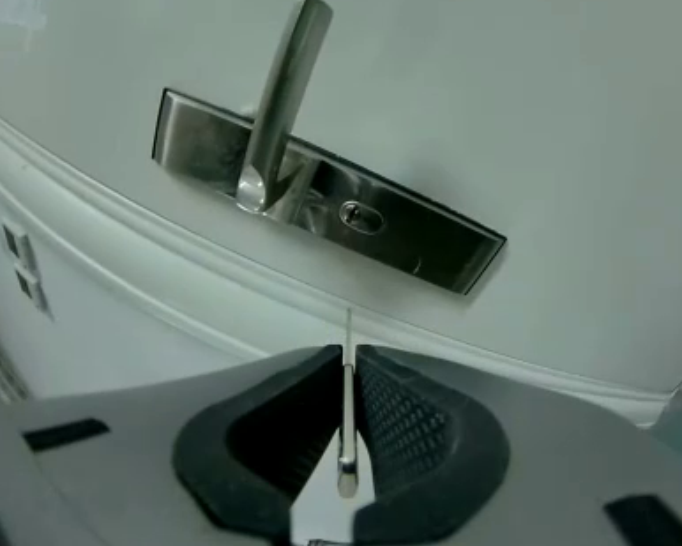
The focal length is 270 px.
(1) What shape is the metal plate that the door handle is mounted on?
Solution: A long rectangle
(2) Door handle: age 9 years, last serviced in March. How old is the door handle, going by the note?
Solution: The door handle is 9 years old.
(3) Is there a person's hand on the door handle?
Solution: No
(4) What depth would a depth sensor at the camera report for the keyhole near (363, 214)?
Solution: 212 mm
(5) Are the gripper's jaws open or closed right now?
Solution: Closed, or nearly so
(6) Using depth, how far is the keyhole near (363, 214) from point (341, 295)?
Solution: 95 mm
